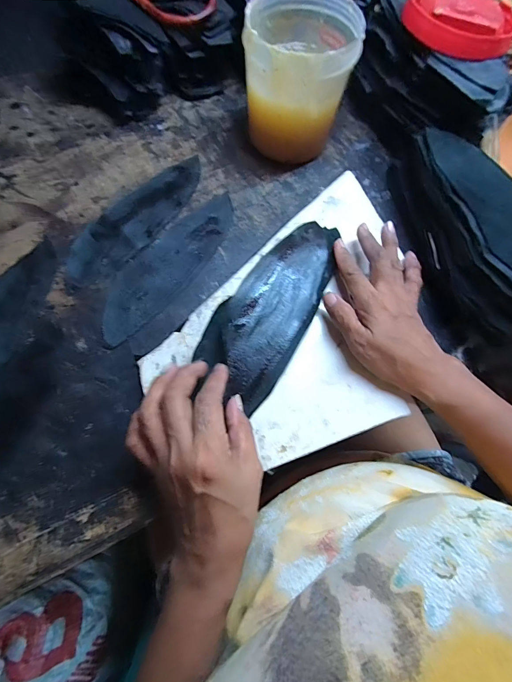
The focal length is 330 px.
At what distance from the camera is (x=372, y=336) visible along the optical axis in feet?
0.94

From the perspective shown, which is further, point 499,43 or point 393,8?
point 393,8

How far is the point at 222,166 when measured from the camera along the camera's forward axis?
41.6 centimetres

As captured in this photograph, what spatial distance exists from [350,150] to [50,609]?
807 millimetres

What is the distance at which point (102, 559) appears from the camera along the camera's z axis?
619 mm

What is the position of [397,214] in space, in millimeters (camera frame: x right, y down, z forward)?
(174, -157, 400)

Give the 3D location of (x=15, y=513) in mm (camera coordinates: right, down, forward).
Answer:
(-202, 144, 282)

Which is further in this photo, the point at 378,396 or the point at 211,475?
the point at 378,396

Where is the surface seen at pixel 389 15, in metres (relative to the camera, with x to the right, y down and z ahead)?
(0.154, -0.376, 0.367)

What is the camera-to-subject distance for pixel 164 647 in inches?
8.87

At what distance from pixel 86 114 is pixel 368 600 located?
1.920 ft

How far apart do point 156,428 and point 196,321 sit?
4.82 inches

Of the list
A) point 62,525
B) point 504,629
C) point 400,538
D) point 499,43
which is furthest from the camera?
point 499,43

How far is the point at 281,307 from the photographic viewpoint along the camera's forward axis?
307mm

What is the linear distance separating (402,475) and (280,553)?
0.12m

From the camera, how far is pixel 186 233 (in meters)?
0.38

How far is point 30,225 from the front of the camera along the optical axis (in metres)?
0.38

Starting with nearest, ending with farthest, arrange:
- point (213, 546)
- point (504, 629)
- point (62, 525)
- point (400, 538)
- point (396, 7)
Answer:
point (504, 629) < point (400, 538) < point (213, 546) < point (62, 525) < point (396, 7)

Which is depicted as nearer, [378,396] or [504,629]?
[504,629]

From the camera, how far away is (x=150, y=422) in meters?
0.23

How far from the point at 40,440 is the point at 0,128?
16.28 inches

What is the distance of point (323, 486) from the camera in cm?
29.0

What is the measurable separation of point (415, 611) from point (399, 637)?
13 millimetres
